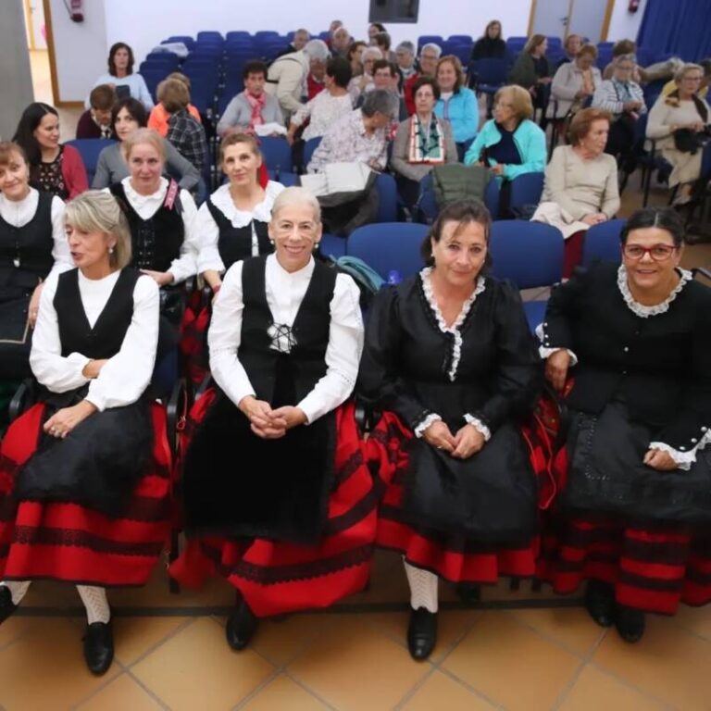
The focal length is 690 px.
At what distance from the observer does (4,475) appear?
2025mm

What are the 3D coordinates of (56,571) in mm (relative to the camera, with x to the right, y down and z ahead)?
(-827, 599, 1897)

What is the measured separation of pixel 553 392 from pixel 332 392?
0.75 metres

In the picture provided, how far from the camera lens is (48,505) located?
190 cm

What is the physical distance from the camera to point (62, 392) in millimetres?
2160

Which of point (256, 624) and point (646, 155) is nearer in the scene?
point (256, 624)

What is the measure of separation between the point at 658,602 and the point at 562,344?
0.84 m

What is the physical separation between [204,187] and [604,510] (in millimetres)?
3005

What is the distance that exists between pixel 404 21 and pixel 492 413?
12.0m

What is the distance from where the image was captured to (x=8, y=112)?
5574 millimetres

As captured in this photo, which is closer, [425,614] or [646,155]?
[425,614]

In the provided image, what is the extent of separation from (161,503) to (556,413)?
130cm

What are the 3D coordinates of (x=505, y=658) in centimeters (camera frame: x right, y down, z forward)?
(47, 94, 213)

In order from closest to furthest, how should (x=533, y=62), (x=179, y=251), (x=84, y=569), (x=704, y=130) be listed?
1. (x=84, y=569)
2. (x=179, y=251)
3. (x=704, y=130)
4. (x=533, y=62)

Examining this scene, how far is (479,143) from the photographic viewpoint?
178 inches

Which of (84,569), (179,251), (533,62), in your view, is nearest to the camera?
(84,569)

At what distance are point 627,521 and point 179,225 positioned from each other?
2132 millimetres

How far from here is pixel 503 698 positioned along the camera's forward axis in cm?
200

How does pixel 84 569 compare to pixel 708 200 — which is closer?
pixel 84 569

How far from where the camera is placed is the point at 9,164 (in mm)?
2631

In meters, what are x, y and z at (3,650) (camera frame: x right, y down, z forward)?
(-1.06, 0.89, 2.07)

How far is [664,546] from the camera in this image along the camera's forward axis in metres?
2.02

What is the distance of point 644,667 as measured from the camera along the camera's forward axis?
2119 mm
